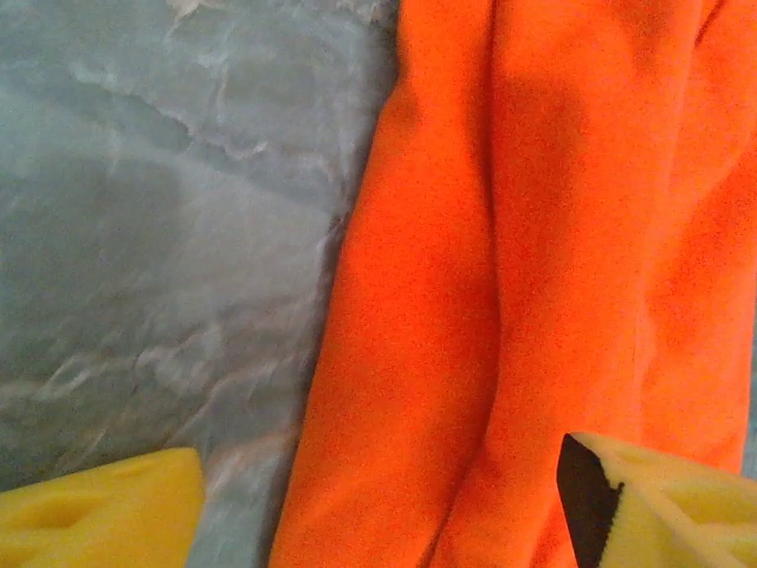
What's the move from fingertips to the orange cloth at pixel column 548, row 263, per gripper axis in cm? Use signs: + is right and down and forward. (+3.9, -3.0, +3.1)
